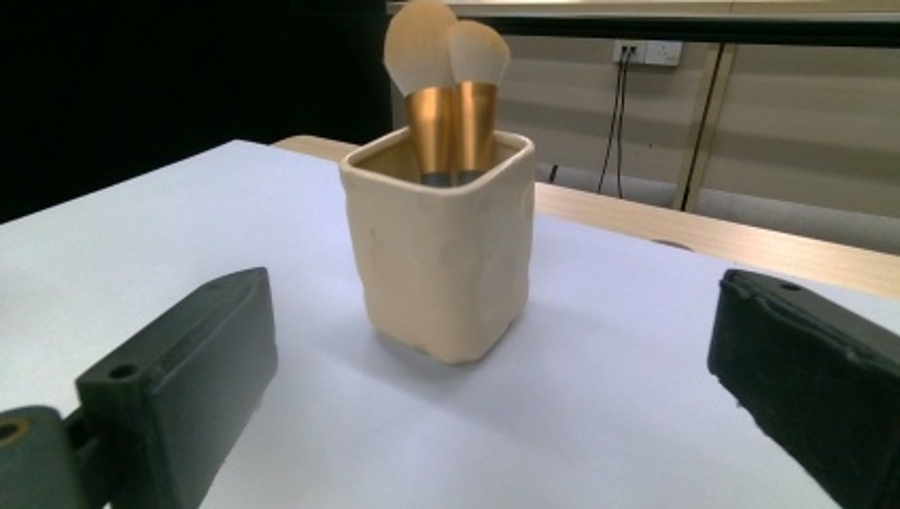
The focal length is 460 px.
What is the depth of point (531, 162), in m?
0.235
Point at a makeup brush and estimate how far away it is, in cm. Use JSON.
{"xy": [417, 58], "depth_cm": 24.4}
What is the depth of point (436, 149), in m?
0.251
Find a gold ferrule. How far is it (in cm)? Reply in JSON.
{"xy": [476, 100], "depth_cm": 24.0}
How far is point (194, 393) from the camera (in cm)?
6.6
